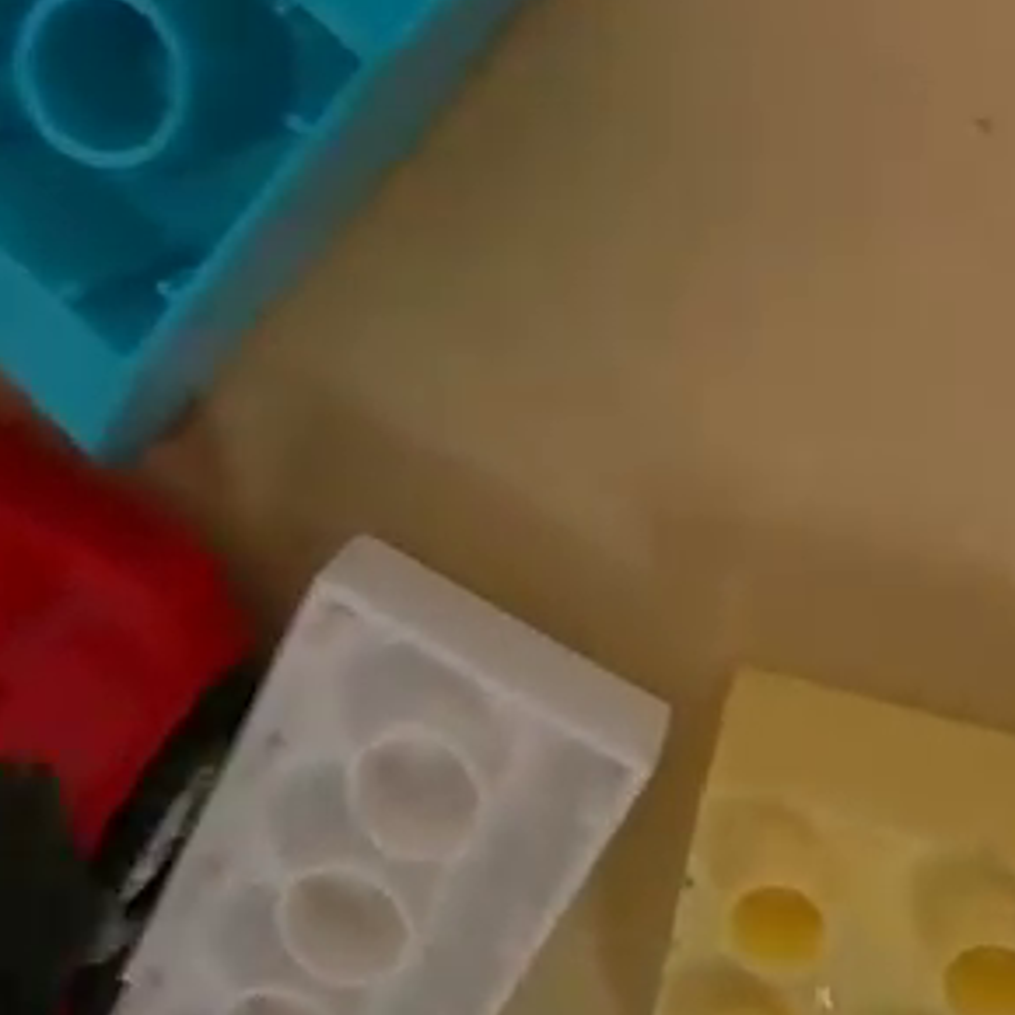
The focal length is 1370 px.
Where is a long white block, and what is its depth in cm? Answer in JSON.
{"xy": [372, 834], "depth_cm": 11.8}
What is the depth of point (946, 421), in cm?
11.5
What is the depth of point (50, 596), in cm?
11.3
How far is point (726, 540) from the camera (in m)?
0.122
